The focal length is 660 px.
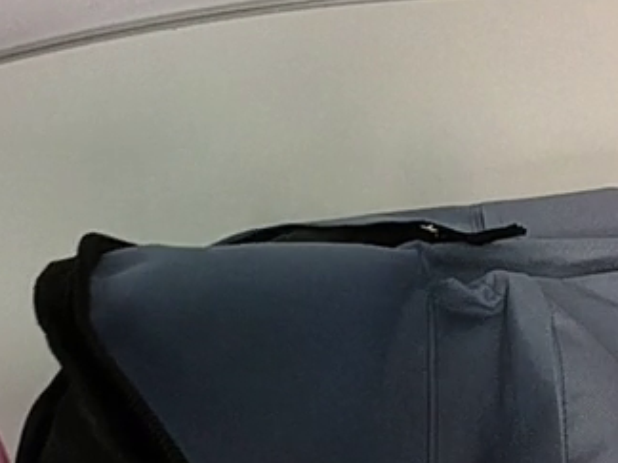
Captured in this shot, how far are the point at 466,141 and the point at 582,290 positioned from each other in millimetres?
150

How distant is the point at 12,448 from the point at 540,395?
32.3 cm

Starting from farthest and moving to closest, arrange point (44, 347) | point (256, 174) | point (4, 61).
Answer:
point (4, 61), point (256, 174), point (44, 347)

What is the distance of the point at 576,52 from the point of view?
19.05 inches

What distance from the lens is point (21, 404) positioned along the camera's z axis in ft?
1.308

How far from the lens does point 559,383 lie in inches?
12.36

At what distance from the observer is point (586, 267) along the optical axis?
0.350 meters

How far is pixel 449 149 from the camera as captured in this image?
0.450 meters

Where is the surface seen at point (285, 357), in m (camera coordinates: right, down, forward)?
(-0.012, 0.063, 0.327)

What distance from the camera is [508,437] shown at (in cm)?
30.8

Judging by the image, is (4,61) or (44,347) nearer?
(44,347)

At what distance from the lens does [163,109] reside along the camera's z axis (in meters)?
0.536

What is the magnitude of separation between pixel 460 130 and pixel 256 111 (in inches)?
6.23

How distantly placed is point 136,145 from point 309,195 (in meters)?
0.161

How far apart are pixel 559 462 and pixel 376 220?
189 mm

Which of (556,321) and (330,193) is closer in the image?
(556,321)

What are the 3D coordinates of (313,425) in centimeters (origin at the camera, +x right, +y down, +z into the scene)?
(0.3, 9.6, 31.5)

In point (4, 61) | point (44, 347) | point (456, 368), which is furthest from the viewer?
point (4, 61)

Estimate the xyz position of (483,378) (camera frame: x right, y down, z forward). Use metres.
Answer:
(0.091, 0.075, 0.327)

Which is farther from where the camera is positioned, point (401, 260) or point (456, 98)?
point (456, 98)

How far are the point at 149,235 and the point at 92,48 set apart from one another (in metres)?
0.262

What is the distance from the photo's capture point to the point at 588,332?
12.91 inches

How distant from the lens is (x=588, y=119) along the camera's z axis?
443 mm
